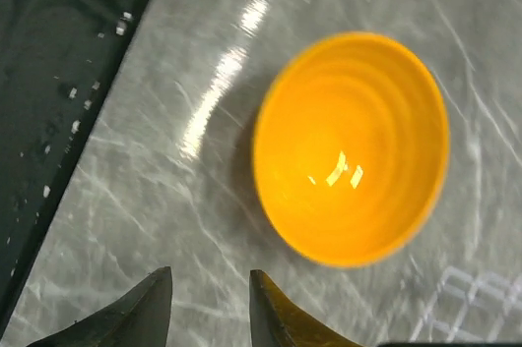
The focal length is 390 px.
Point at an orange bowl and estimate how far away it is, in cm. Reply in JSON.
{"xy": [351, 136], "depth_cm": 24.4}
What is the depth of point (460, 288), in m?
0.329
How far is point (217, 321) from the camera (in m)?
0.259
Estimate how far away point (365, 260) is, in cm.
22.6
